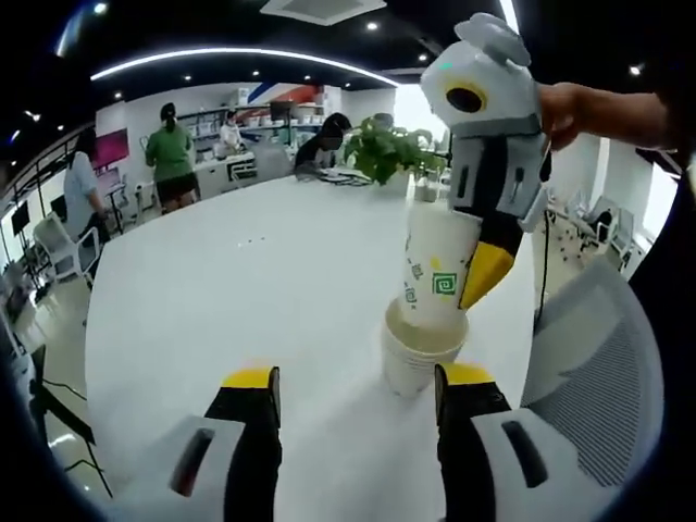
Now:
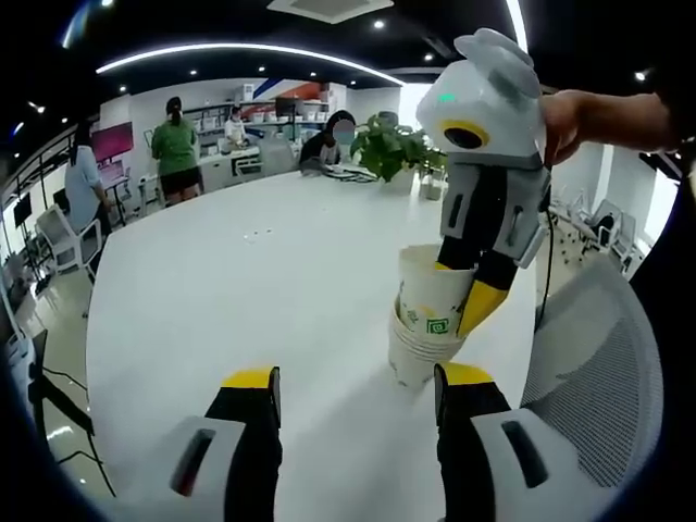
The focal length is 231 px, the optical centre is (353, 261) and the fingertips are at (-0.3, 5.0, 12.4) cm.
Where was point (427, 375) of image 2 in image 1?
[422, 384]
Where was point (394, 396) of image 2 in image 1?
[389, 404]
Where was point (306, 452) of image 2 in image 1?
[306, 456]
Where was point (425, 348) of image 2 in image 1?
[420, 357]
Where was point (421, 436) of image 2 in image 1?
[418, 441]
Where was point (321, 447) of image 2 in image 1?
[320, 452]
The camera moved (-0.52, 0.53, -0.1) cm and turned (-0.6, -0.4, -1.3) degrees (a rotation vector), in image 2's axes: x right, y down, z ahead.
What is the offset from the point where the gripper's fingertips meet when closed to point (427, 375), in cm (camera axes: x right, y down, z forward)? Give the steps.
Match in image 1: (422, 384)
Lens distortion: too large to triangulate
Depth by eye ≈ 20.4 cm
Right of the camera ≈ 7.5 cm
Down from the camera ≈ 11.5 cm
From the fingertips = (right, down, depth) - fingertips = (7.5, 11.5, 20.4) - (-0.3, 5.0, 12.4) = (7.8, 6.5, 8.0) cm
Is that point where the fingertips would close? no
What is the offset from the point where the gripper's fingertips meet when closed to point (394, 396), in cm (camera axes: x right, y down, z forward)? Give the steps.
Match in image 1: (389, 404)
Lens distortion: too large to triangulate
Depth by eye ≈ 22.2 cm
Right of the camera ≈ 4.5 cm
Down from the camera ≈ 15.0 cm
From the fingertips = (right, down, depth) - fingertips = (4.5, 15.0, 22.2) - (-0.3, 5.0, 12.4) = (4.8, 10.0, 9.8) cm
Is that point where the fingertips would close? no
